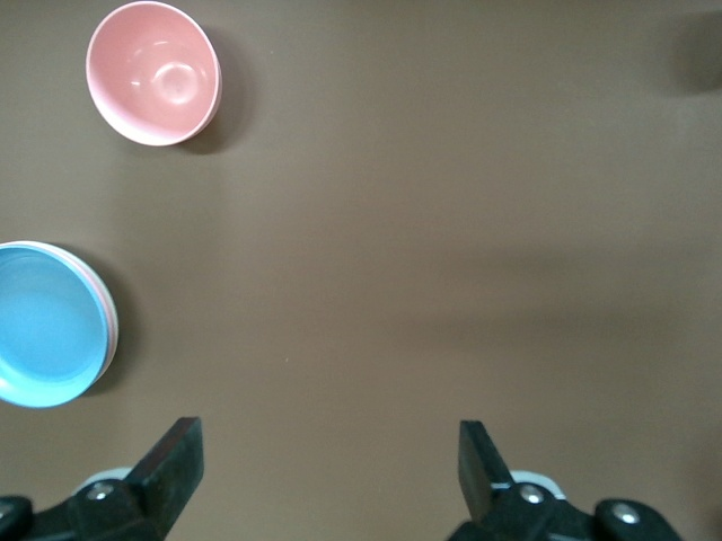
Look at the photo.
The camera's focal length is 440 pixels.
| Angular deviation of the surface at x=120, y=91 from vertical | 39° |
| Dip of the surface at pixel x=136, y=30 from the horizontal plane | 51° |
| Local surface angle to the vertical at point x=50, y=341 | 86° |
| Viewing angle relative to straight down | 11° |
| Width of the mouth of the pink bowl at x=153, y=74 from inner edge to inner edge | 0.13 m |
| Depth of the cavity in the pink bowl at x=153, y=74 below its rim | 0.04 m |
